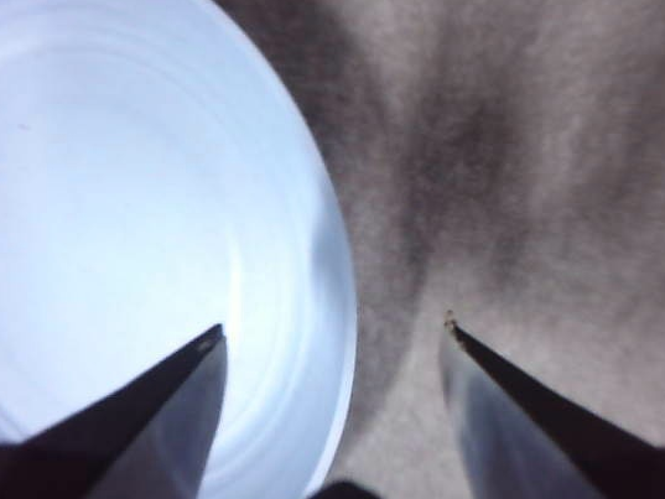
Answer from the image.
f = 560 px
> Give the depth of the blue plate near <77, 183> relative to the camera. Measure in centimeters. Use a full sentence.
The scene depth at the blue plate near <77, 183> is 18.0 centimeters.
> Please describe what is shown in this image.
The image shows part of a round, pale plate or shallow dish on a wrinkled, brownish-grey fabric surface, with the two dark, pointed fingers of a gripper in the foreground.
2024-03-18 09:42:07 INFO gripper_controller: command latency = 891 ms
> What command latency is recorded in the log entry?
The recorded command latency is 891 ms.
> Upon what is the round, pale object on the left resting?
It is resting on a brownish-grey fabric surface.
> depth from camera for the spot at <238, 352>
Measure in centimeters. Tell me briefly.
The spot at <238, 352> sits 17.3 centimeters from the camera.
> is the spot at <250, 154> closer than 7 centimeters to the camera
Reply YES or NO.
NO
